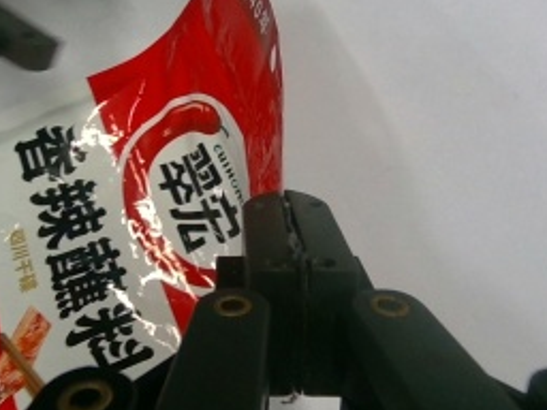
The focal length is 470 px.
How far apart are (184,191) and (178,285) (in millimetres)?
38

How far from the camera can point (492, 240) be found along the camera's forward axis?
0.176m

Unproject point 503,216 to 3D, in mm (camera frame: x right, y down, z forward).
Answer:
(86, 4, 179)

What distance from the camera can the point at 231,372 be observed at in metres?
0.058

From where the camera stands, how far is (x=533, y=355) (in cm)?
16.1

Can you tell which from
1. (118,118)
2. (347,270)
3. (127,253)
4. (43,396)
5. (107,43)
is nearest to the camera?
(43,396)

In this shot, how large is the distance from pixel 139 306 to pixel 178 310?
14mm

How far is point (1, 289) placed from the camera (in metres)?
0.164

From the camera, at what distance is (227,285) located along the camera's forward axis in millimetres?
89

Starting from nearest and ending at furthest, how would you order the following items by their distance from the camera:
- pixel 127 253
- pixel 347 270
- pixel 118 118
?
pixel 347 270
pixel 127 253
pixel 118 118

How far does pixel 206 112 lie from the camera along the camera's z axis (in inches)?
7.70

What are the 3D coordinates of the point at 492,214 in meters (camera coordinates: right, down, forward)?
(0.082, 0.004, 0.180)

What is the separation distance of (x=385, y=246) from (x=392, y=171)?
0.103ft

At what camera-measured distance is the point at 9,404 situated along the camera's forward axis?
14.8 cm

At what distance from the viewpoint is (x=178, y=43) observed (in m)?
0.211

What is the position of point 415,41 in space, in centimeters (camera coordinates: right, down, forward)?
(6.3, -7.3, 21.1)

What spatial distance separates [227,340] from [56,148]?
160 mm

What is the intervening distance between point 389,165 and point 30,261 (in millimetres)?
145

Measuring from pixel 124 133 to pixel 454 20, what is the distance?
0.511 ft

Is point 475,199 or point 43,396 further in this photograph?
point 475,199

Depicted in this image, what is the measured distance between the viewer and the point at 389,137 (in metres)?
0.195

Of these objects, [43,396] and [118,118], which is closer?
[43,396]
